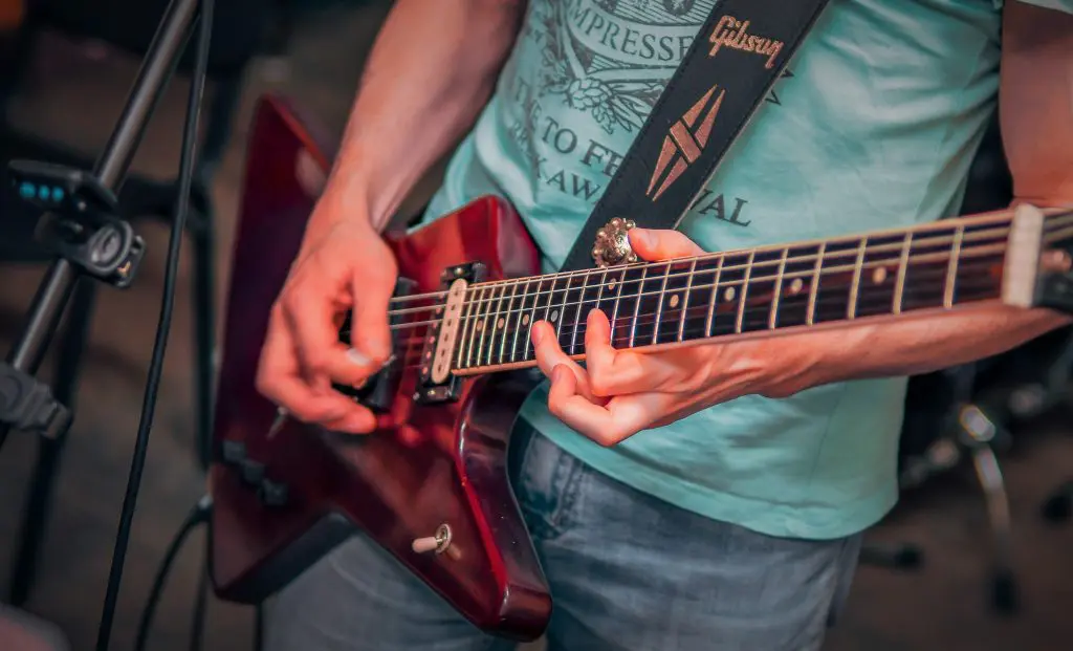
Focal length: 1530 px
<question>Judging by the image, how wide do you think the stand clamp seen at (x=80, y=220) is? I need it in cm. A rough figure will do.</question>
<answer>around 6 centimeters</answer>
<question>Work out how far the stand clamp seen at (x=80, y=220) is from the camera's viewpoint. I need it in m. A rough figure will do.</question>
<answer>around 1.03 meters</answer>
